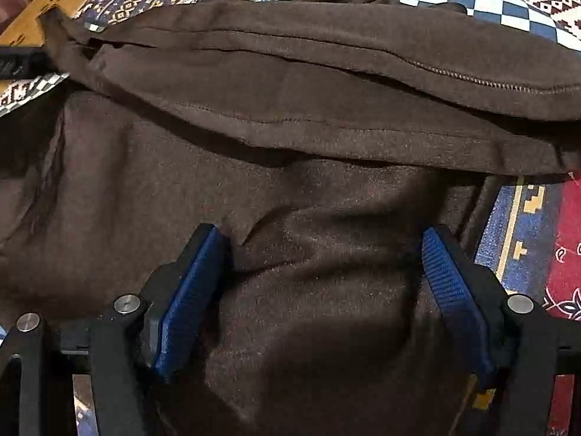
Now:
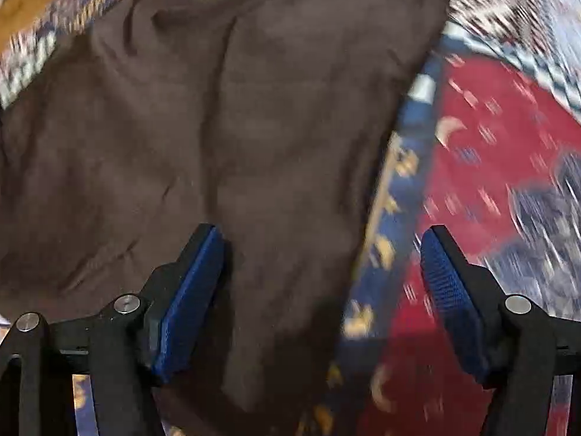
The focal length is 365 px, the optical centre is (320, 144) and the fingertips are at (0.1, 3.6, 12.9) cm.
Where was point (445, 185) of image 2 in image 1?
[574, 226]
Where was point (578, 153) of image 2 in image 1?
out of view
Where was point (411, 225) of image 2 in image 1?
[539, 271]
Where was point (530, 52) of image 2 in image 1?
out of view
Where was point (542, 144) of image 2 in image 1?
out of view
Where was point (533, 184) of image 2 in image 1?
out of view
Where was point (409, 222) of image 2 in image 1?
[537, 268]
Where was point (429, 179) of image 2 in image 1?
[558, 218]
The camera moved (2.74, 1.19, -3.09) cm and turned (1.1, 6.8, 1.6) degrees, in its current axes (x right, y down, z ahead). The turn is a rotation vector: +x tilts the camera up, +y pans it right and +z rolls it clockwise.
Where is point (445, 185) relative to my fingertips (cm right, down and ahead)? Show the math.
In image 1: (574, 226)
Lens distortion: too large to triangulate
Depth by eye: about 14.7 cm
Right of the camera: about 5.3 cm
Down from the camera: about 1.7 cm
From the fingertips = (right, down, depth) - fingertips = (5.3, 1.7, 14.7) - (0.1, 3.6, 12.9) = (5.2, -1.9, 1.8) cm
If I closed now, would that point be between the fingertips? no
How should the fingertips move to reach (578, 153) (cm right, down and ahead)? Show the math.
In image 1: out of view, so can't triangulate
Depth by eye: about 13.5 cm
Right of the camera: about 11.7 cm
Down from the camera: about 0.4 cm
From the fingertips = (right, down, depth) - fingertips = (11.7, 0.4, 13.5) - (0.1, 3.6, 12.9) = (11.6, -3.2, 0.6) cm
If I closed now, would that point be between the fingertips? no
